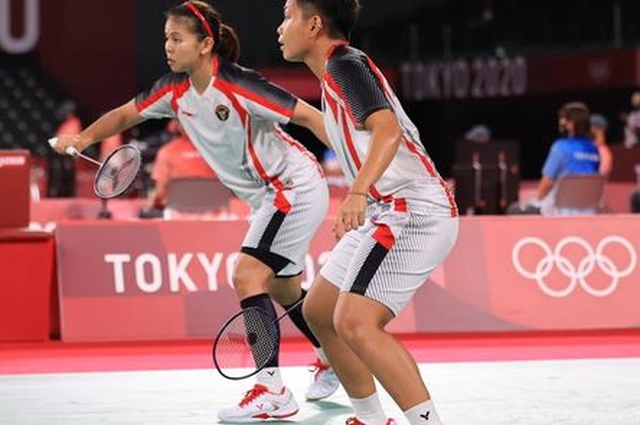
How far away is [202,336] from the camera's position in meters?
10.7

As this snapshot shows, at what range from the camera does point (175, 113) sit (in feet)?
25.0

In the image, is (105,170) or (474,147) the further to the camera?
(474,147)

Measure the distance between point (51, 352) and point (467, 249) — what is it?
9.96 ft

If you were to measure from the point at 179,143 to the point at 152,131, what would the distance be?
16.8 meters

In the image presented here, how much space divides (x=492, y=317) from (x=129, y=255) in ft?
8.51

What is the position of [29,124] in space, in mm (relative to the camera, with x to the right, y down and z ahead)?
(-5147, -1557, 27657)

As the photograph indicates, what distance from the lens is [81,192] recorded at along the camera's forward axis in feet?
76.2

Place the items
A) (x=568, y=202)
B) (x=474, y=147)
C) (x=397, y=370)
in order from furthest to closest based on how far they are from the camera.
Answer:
(x=474, y=147) > (x=568, y=202) > (x=397, y=370)

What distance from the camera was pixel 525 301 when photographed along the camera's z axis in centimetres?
1125

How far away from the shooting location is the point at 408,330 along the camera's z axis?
11.0 meters

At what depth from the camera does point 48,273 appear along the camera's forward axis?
10.6 m

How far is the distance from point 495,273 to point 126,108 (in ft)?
14.5

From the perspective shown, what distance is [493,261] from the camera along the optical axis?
1119 centimetres

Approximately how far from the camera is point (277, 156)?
7560 millimetres

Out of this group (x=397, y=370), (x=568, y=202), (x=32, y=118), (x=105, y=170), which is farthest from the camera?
(x=32, y=118)

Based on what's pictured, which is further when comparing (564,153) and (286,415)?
(564,153)

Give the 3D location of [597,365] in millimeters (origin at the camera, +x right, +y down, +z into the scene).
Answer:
(1663, 916, 9548)

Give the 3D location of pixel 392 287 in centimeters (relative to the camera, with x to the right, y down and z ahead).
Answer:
(26, 27, 574)

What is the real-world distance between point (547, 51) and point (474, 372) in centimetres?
1980

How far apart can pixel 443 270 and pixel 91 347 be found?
8.34ft

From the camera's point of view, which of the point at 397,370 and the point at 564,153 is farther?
the point at 564,153

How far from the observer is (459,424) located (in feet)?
23.5
